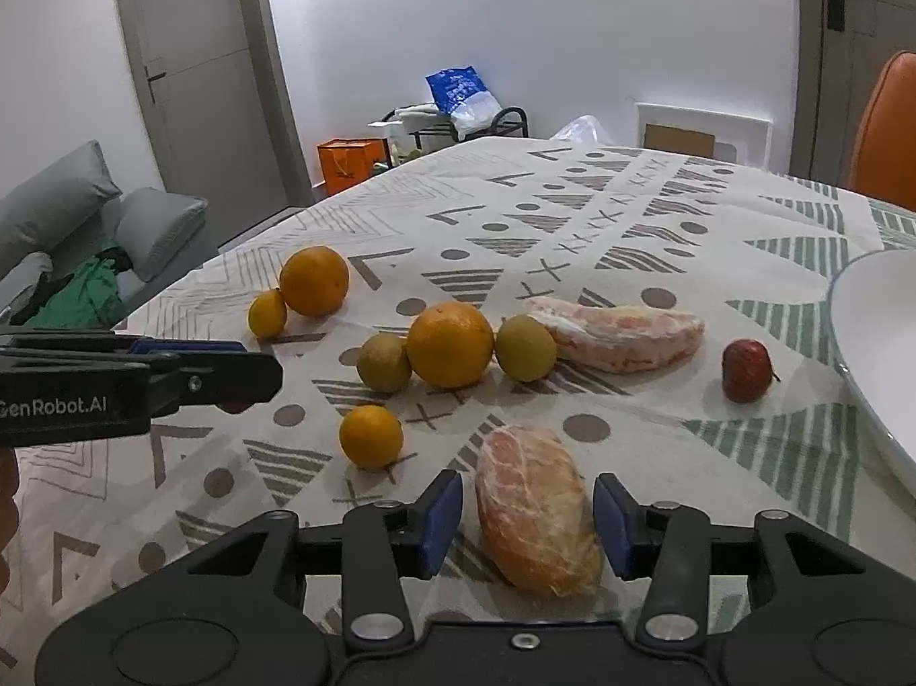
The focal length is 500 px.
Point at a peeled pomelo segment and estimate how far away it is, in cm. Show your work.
Position in the image: (537, 510)
Opposite edges: (480, 526), (587, 500)
Span in the image = √((587 - 480)² + (526 - 500)²) = 110 px
Physical span ≈ 2.9 cm
Distance = focal length × physical span / span in the image = 500 × 2.9 / 110 = 13.2 cm
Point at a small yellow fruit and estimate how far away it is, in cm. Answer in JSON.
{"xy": [268, 315], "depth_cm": 25.9}
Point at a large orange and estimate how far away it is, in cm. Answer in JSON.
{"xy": [450, 345], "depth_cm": 20.4}
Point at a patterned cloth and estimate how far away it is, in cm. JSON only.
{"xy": [613, 214], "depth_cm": 34.4}
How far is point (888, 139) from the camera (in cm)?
44.5
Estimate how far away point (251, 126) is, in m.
2.243
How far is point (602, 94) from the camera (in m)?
1.602
